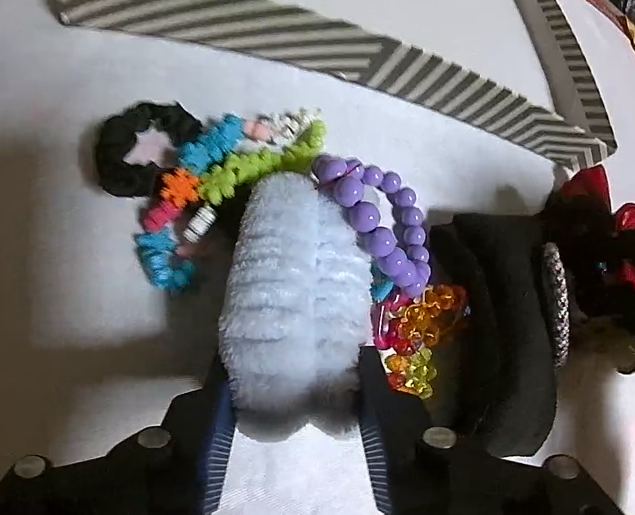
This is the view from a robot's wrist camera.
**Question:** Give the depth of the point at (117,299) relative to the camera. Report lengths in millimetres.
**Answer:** Close to 130 millimetres.

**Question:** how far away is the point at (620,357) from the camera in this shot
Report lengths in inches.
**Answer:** Roughly 6.7 inches from the viewpoint.

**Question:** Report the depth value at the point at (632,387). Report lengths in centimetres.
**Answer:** I'd estimate 22.5 centimetres.

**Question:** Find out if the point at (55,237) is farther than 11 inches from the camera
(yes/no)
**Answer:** No.

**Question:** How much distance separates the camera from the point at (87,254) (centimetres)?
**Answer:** About 13.0 centimetres from the camera.

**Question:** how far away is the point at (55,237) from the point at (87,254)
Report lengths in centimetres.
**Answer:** About 1.4 centimetres apart.

